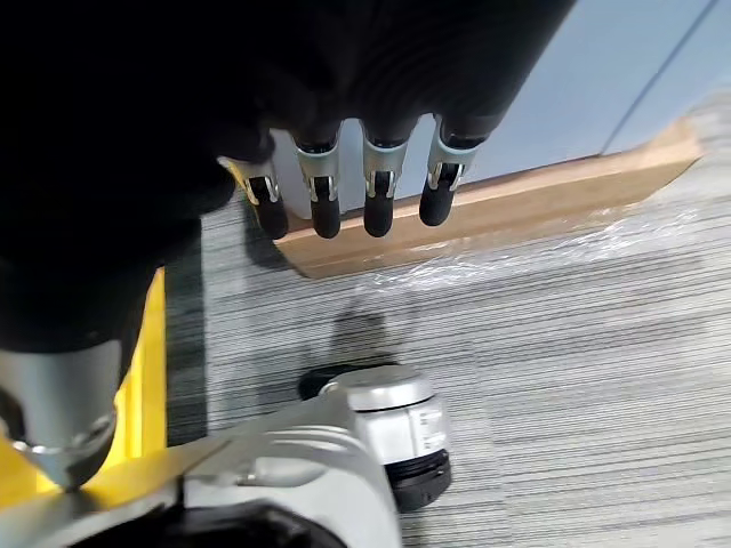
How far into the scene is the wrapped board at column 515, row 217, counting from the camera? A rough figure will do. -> 18 inches.
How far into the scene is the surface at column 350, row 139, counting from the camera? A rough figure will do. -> 10 inches.
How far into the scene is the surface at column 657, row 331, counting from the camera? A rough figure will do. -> 19 inches.
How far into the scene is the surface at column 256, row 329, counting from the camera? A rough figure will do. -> 23 inches.
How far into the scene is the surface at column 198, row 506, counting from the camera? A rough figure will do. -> 4 inches.
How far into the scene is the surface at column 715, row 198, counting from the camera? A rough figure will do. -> 20 inches.
